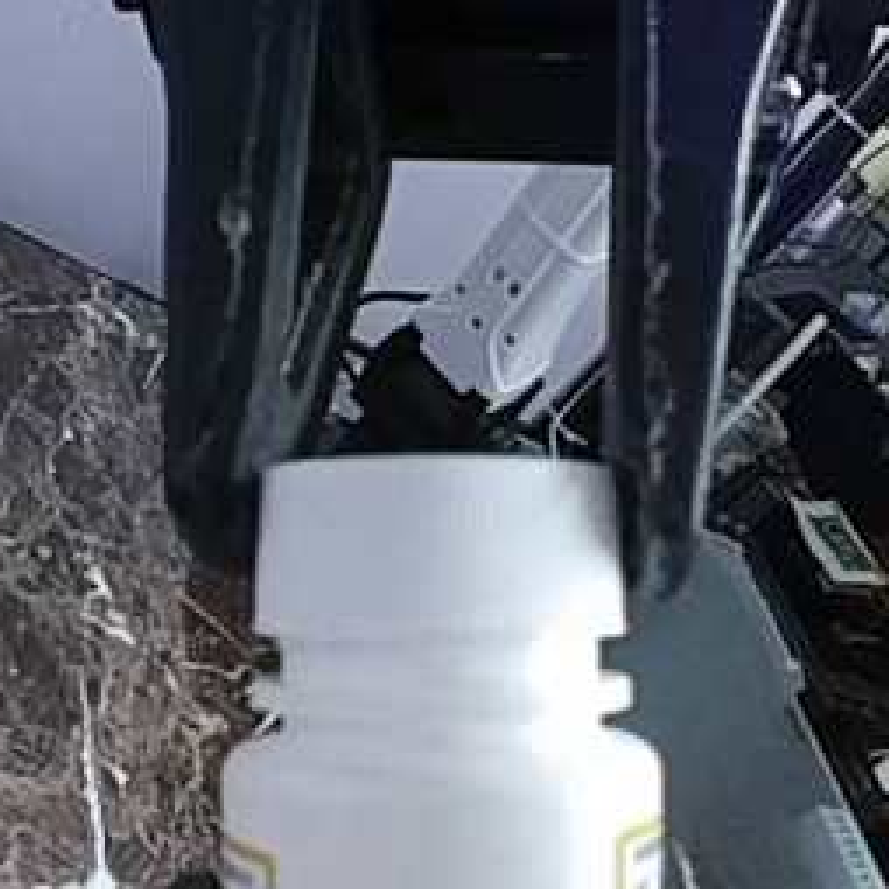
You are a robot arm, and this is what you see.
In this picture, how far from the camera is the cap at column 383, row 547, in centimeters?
Approx. 7.8 cm
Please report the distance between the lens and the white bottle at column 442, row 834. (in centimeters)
Approx. 7.1 cm
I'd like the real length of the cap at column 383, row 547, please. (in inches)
Approx. 1.0 in
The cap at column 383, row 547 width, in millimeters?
Approx. 12 mm
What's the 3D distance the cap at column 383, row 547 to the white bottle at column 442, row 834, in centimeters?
Approx. 1.9 cm
